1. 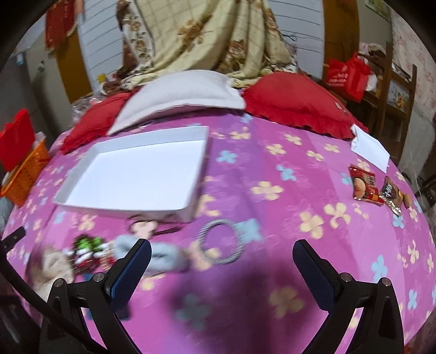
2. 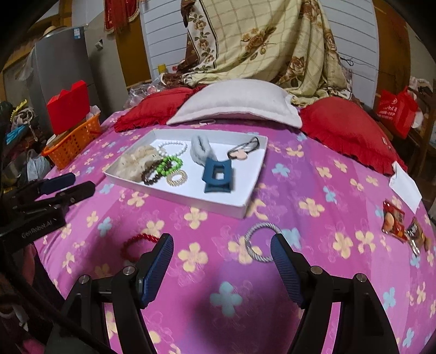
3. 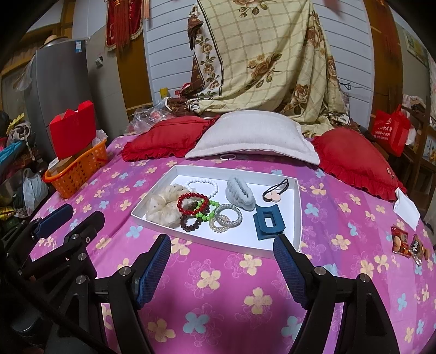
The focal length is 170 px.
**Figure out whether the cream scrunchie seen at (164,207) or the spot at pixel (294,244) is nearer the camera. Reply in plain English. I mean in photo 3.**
It's the spot at pixel (294,244).

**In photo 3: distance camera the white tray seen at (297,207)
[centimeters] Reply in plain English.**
That's 32 centimetres.

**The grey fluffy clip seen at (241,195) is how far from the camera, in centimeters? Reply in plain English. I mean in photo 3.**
About 33 centimetres from the camera.

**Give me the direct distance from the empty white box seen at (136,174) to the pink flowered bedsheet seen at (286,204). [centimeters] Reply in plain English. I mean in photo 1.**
27 centimetres

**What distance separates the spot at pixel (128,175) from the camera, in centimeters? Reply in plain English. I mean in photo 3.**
Its depth is about 52 centimetres.

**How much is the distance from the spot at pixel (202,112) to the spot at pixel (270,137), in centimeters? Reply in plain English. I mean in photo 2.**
Around 22 centimetres, point to point.

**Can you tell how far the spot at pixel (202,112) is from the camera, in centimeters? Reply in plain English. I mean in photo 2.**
About 48 centimetres.

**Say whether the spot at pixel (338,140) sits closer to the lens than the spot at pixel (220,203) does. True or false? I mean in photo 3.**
False

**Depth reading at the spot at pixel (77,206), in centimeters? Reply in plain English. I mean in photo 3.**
The camera is 41 centimetres from the spot at pixel (77,206).

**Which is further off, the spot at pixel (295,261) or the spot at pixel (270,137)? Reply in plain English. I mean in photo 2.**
That's the spot at pixel (270,137).

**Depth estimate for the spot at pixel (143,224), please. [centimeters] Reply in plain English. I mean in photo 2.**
It's roughly 26 centimetres from the lens.

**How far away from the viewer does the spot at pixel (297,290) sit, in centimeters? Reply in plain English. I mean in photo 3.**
7 centimetres.

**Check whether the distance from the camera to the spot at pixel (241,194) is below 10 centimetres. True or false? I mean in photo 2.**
False

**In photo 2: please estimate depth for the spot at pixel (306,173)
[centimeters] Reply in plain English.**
The camera is 30 centimetres from the spot at pixel (306,173).

